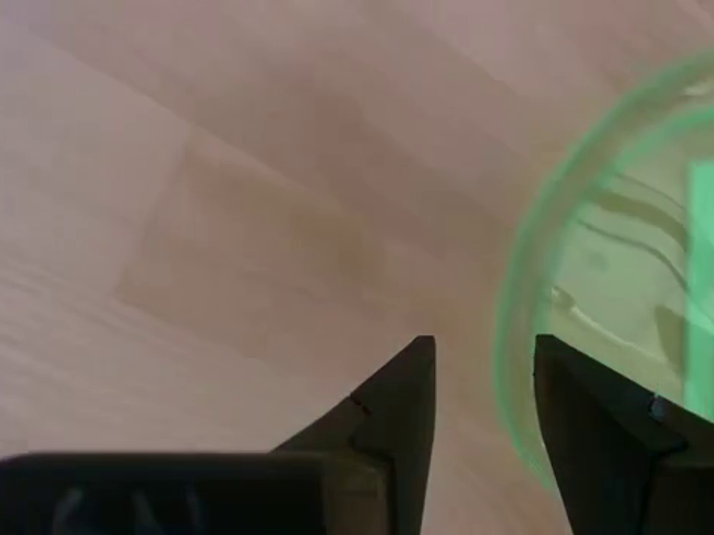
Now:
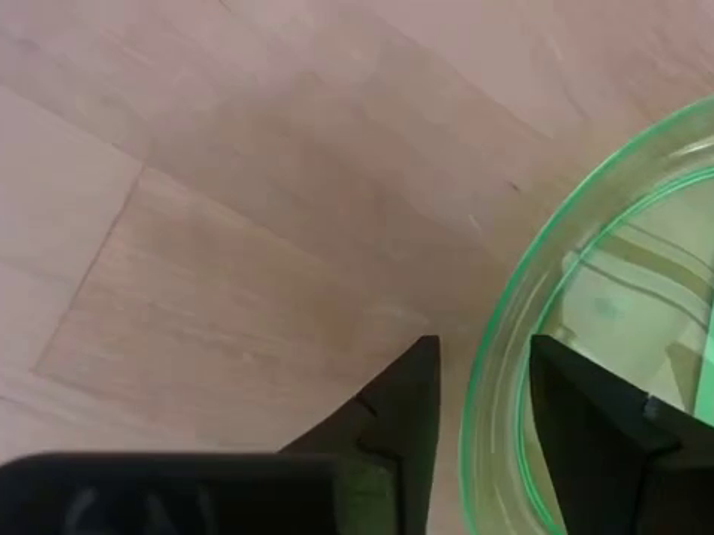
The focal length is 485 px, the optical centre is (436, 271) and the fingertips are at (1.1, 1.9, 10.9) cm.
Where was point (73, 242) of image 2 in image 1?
[141, 192]
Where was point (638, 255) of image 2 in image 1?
[628, 206]
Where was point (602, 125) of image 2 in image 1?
[583, 93]
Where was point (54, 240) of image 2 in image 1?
[126, 191]
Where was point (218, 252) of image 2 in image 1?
[256, 202]
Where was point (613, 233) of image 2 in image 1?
[604, 186]
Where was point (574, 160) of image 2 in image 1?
[558, 123]
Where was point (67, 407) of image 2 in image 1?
[142, 328]
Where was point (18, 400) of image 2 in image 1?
[105, 321]
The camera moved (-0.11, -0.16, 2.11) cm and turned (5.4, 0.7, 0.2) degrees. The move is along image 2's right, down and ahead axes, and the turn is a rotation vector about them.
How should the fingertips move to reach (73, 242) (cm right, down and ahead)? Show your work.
Match in image 1: (141, 192)
Lens distortion: small
With the camera's turn undone = (141, 192) rotated by (-5.4, -0.7, -0.2) degrees = (136, 239)
Disparity in x = 136 - 73 = 63 px
Pixels from centre = 136 - 436 = -300 px
Depth = (focal length × move right - pixels from centre × move ahead) / disparity = (485 × (-0.11) - (-300) × 2.11) / 63 = (-53.35 - (-633)) / 63 = 579.65 / 63 = 9.2 cm
Right of the camera = (x - centre x) × depth / focal length = (73 - 436) × 9.2 / 485 = -6.9 cm
Down from the camera = (y - centre y) × depth / focal length = (242 - 271) × 9.2 / 485 = -0.6 cm
Offset = (right, down, depth) - fingertips = (-6.9, -0.6, 9.2) - (1.1, 1.9, 10.9) = (-8.0, -2.5, -1.7) cm
Is that point where the fingertips would close? no
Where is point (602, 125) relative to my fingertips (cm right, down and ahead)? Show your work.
Match in image 1: (583, 93)
Lens distortion: small
With the camera's turn undone = (583, 93) rotated by (-5.4, -0.7, -0.2) degrees = (572, 143)
Disparity in x = 572 - 602 = -30 px
Pixels from centre = 572 - 436 = 136 px
Depth = (focal length × move right - pixels from centre × move ahead) / disparity = (485 × (-0.11) - 136 × 2.11) / (-30) = (-53.35 - 286.96) / (-30) = -340.31 / (-30) = 11.3 cm
Right of the camera = (x - centre x) × depth / focal length = (602 - 436) × 11.3 / 485 = 3.9 cm
Down from the camera = (y - centre y) × depth / focal length = (125 - 271) × 11.3 / 485 = -3.4 cm
Offset = (right, down, depth) - fingertips = (3.9, -3.4, 11.3) - (1.1, 1.9, 10.9) = (2.8, -5.3, 0.4) cm
Is that point where the fingertips would close? no
